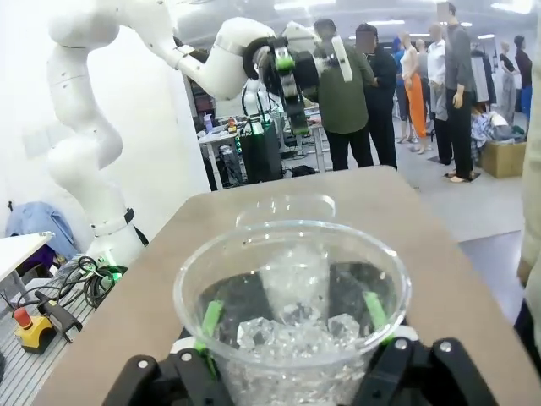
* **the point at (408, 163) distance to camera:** 130.6 in.
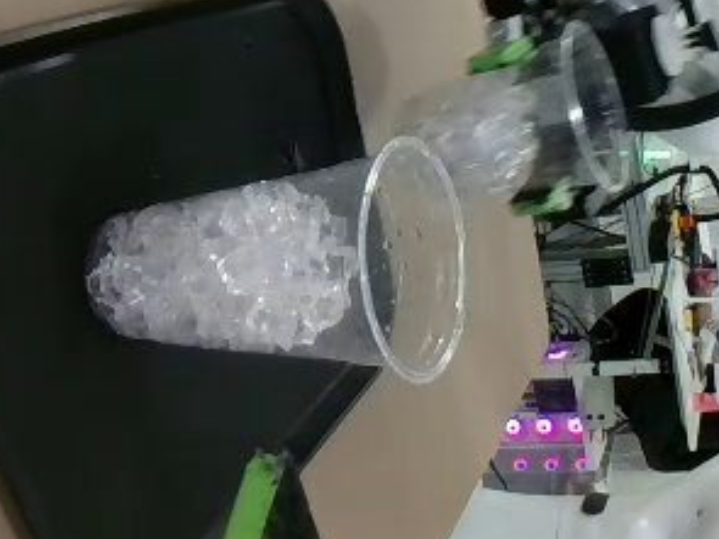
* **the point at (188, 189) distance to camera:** 17.6 in.
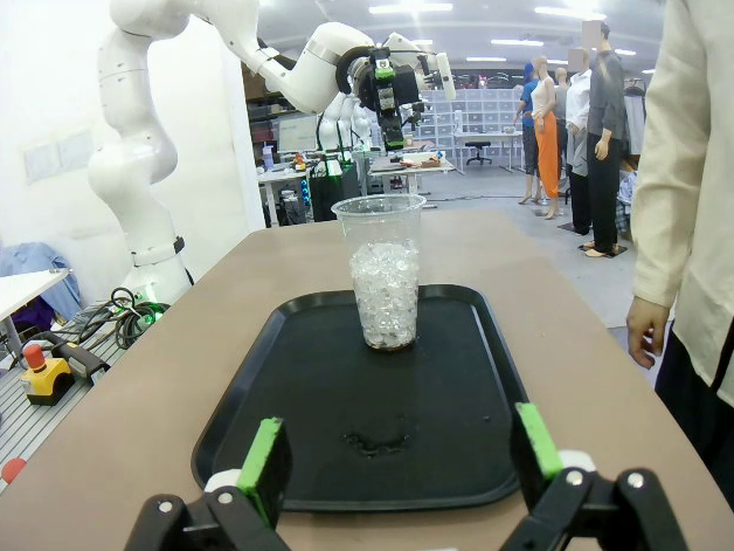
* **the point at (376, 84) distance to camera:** 21.4 in.
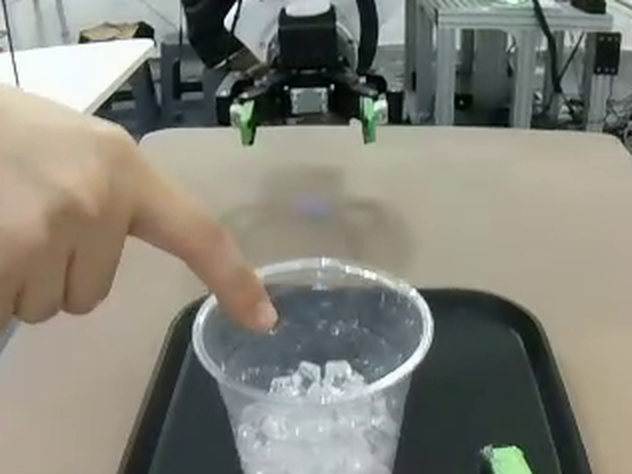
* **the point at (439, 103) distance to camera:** 98.2 in.
